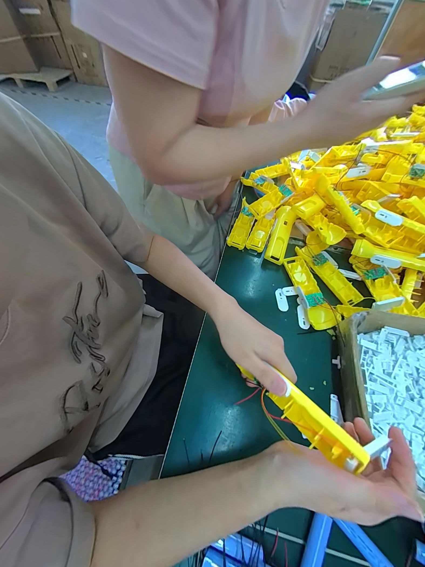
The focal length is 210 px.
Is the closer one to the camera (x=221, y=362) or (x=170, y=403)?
(x=221, y=362)

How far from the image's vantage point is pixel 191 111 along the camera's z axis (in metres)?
0.268

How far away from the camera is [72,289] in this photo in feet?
0.765

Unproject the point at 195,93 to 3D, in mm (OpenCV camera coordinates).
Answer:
(-20, -224, 247)

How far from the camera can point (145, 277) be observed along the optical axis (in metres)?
0.509

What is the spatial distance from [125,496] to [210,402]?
0.468ft

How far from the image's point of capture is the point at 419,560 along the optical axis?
230mm

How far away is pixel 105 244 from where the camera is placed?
28.3cm

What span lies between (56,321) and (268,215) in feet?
1.607

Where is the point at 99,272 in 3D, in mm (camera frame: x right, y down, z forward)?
(-142, -14, 263)

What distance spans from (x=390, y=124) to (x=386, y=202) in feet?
1.200

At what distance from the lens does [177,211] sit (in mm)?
512

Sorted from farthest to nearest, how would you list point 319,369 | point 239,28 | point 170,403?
1. point 170,403
2. point 319,369
3. point 239,28

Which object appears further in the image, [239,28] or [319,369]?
[319,369]

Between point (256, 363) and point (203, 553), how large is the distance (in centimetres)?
22.0

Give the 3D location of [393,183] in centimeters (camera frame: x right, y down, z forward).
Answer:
(38.7, -21.4, 44.7)

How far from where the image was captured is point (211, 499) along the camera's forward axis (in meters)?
0.204

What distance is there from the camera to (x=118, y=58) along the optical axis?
20.1 centimetres

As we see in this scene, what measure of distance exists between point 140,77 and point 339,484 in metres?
0.417

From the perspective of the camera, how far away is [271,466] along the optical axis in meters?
0.207

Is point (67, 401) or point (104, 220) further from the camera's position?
point (104, 220)

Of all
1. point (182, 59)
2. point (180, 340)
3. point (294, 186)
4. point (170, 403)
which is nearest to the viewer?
point (182, 59)

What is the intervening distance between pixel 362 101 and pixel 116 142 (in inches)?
17.16
